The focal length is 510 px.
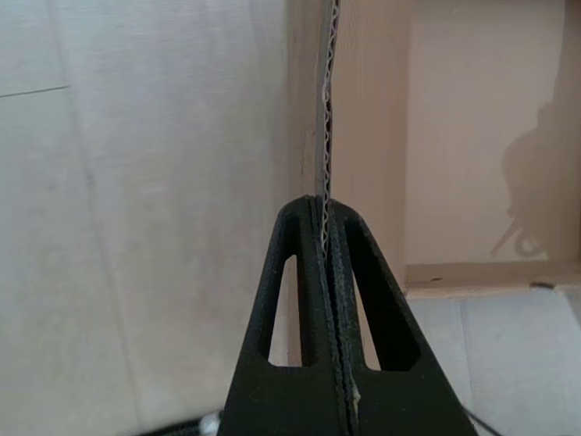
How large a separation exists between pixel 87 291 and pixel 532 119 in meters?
0.58

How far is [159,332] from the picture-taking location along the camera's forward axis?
22.64 inches

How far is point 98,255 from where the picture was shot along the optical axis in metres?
0.56

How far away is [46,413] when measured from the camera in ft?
1.84

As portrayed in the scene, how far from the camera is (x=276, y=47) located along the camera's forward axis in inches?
22.48

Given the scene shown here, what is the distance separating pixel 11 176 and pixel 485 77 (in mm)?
557

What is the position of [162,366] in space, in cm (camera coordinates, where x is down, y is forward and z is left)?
(17.4, 58.0, 15.1)

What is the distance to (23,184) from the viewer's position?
53.3 centimetres

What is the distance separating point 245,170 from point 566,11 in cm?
44.8

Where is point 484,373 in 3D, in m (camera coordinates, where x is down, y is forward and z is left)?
(0.205, 0.662, -0.255)

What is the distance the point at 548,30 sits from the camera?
63.6 centimetres

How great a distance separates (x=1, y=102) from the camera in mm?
520

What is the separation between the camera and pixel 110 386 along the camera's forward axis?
0.57 m

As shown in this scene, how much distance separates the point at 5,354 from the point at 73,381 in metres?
0.08

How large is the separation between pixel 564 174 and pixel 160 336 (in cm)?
54.7

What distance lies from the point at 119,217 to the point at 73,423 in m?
0.25

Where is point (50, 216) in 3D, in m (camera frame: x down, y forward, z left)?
(-0.002, 0.542, 0.263)

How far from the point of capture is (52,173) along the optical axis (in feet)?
1.76
